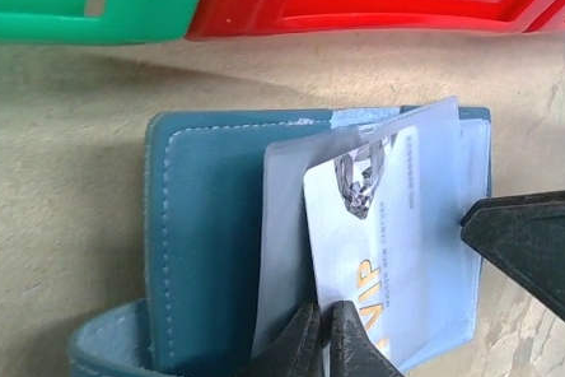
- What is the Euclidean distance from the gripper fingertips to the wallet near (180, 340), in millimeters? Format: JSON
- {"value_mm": 45}
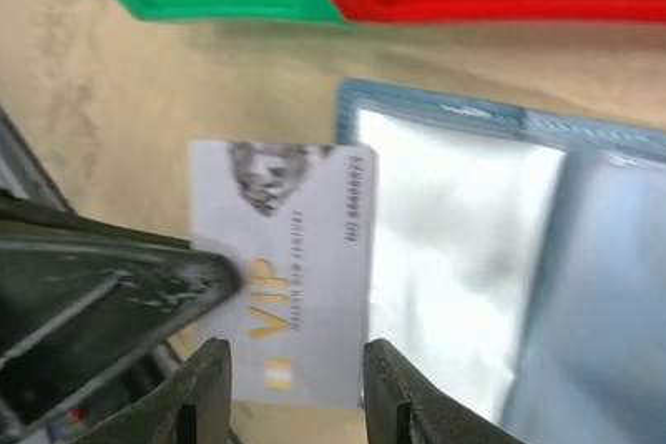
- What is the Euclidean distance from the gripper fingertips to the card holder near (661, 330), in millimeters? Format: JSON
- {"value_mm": 77}
